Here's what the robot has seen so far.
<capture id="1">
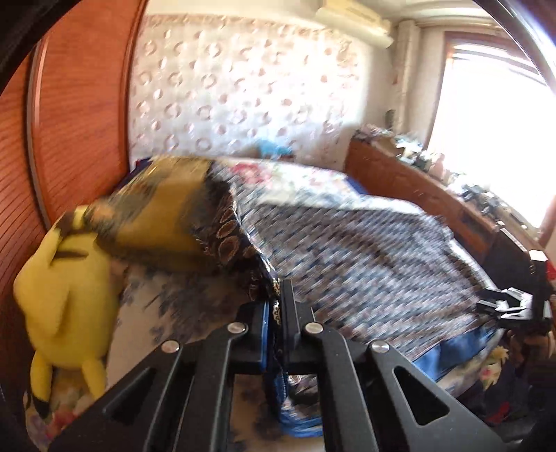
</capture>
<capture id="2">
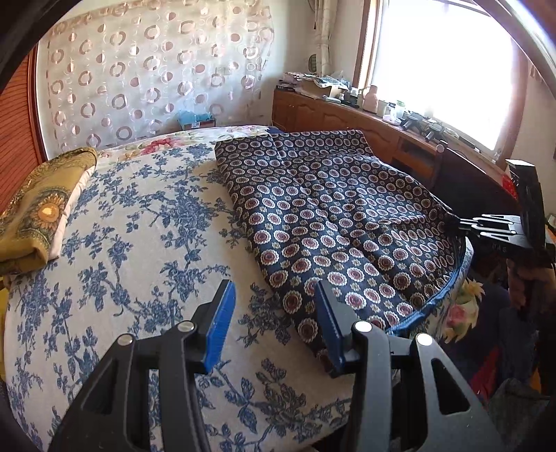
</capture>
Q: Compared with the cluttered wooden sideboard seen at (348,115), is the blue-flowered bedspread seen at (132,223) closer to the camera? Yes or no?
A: Yes
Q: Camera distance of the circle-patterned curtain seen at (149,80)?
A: ~1.3 m
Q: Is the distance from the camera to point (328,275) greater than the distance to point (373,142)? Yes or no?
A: No
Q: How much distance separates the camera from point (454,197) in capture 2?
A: ~0.6 m
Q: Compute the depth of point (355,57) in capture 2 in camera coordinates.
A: ~1.4 m
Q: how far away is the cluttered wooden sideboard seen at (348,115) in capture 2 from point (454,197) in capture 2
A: ~1.1 m
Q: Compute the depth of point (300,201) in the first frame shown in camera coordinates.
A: ~0.4 m
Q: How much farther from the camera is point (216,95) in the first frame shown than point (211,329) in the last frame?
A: 1.5 m
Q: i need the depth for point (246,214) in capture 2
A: ~0.2 m
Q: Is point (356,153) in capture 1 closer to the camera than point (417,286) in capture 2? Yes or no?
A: No
